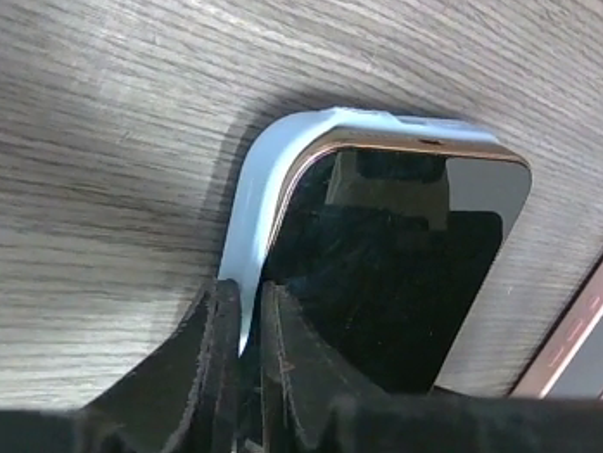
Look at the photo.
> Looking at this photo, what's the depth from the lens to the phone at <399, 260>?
16 cm.
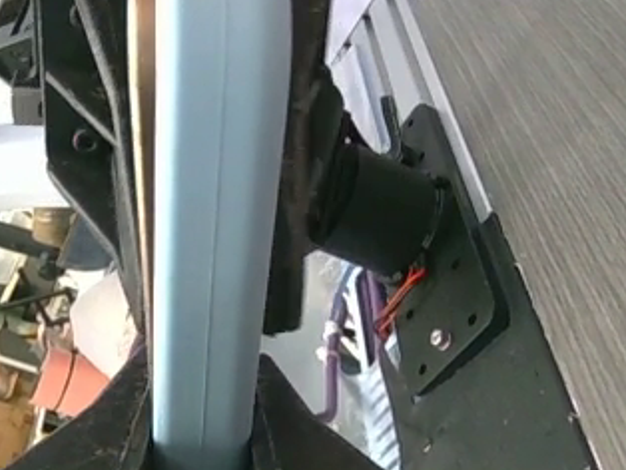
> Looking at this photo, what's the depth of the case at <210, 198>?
8 cm.
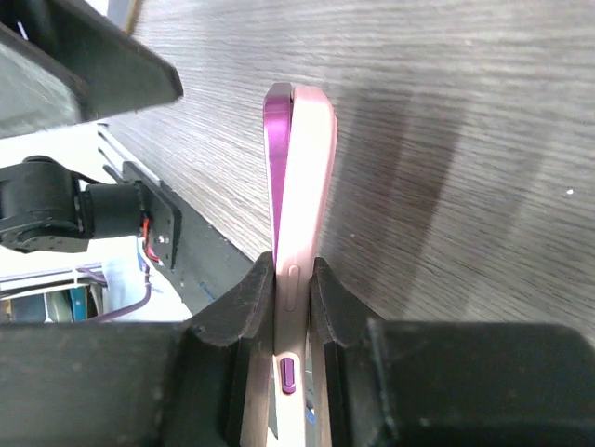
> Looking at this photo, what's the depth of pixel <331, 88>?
18 cm.
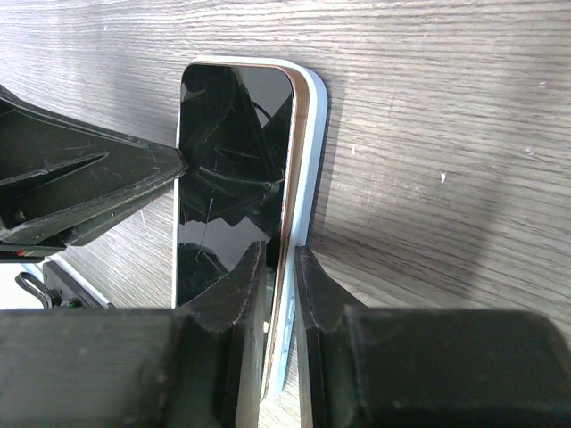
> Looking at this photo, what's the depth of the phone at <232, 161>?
15 cm.
